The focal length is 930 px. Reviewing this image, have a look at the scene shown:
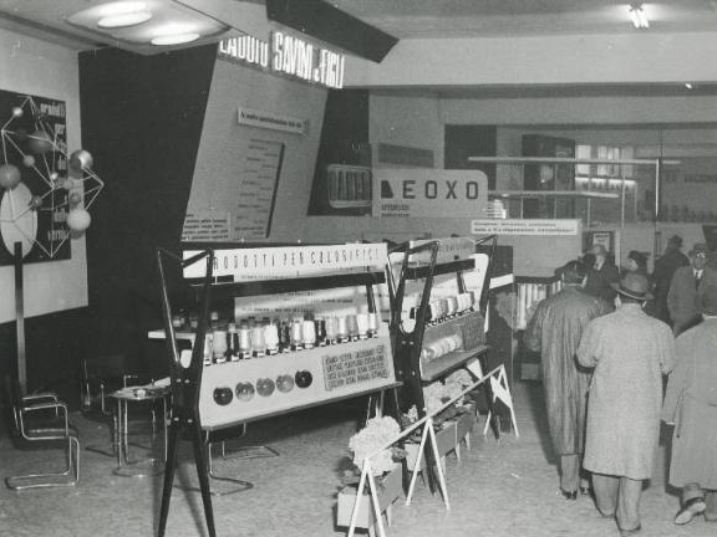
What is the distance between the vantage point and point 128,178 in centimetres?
914

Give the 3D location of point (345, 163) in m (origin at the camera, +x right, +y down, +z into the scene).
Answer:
(-0.17, -1.37, 12.07)

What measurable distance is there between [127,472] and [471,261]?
130 inches

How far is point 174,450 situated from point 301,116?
6.34 metres

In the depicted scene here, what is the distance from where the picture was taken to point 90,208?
30.8 ft

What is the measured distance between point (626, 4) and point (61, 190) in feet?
18.9

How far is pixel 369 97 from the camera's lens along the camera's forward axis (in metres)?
12.7

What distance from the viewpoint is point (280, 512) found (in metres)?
6.20

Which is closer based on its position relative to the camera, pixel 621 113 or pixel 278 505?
pixel 278 505

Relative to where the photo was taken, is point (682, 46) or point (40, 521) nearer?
point (40, 521)

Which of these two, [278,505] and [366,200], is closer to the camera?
[278,505]

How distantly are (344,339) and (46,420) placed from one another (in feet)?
8.48

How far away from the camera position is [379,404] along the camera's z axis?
272 inches

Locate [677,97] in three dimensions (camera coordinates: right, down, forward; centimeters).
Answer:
(485, -260, 1409)

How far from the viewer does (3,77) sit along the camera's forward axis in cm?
816

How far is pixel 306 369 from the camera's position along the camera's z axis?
591 centimetres

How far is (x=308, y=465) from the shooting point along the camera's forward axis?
742 cm

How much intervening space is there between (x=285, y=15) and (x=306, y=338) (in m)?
4.06

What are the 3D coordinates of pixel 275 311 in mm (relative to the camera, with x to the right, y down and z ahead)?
(-755, 392, 8480)

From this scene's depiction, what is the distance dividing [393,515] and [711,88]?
9.61 metres

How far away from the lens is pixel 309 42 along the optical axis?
10057 mm

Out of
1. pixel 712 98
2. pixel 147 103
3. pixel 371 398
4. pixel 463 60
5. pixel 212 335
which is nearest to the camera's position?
pixel 212 335

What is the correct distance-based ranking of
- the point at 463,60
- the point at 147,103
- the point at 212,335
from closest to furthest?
the point at 212,335, the point at 147,103, the point at 463,60
